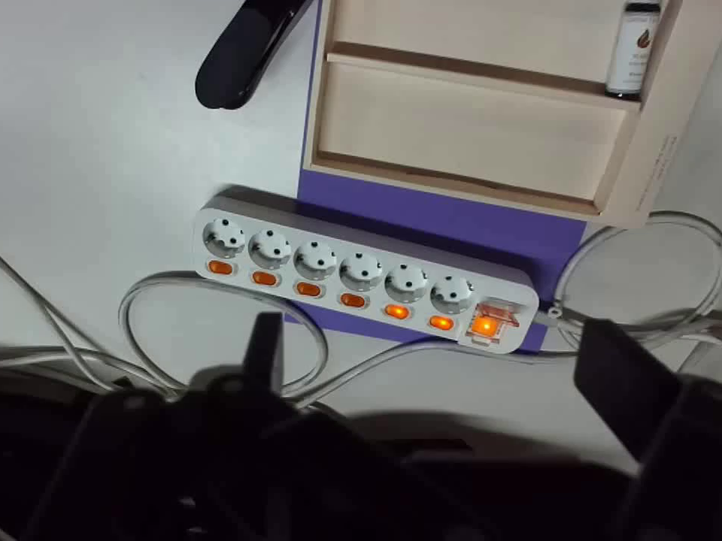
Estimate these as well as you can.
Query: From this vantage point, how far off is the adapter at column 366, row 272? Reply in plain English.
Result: I'd say 511 millimeters.
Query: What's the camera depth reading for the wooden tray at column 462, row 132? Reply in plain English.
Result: 465 millimeters from the camera.
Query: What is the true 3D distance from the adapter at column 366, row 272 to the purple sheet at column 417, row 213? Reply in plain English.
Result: Roughly 72 millimeters.
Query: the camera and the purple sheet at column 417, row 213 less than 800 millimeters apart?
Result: yes
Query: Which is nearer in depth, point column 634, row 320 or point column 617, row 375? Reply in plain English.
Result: Point column 617, row 375 is the nearer one.
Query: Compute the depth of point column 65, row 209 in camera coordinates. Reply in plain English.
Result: 525 millimeters.
